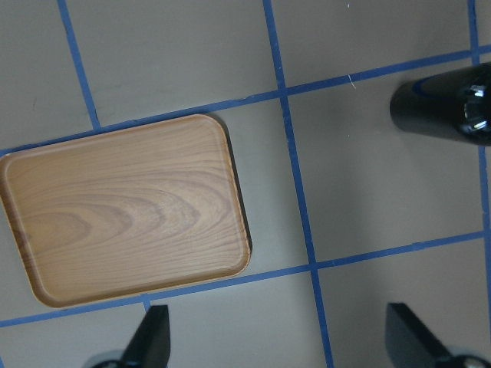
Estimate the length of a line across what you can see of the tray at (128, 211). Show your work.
Physical size: about 31.1 cm
Edge pixels: (15, 236), (238, 190)
Size in the image = sqrt((238 - 15)^2 + (236 - 190)^2) = 228 px
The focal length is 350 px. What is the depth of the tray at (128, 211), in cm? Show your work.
Distance from the camera = focal length * physical size / size in the image = 350 * 31.1 / 228 = 47.7 cm
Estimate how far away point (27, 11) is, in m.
0.427
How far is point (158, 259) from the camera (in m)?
0.491
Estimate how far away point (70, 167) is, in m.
0.465
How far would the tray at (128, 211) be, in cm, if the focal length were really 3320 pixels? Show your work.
Distance from the camera = focal length * physical size / size in the image = 3320 * 31.1 / 228 = 452.9 cm
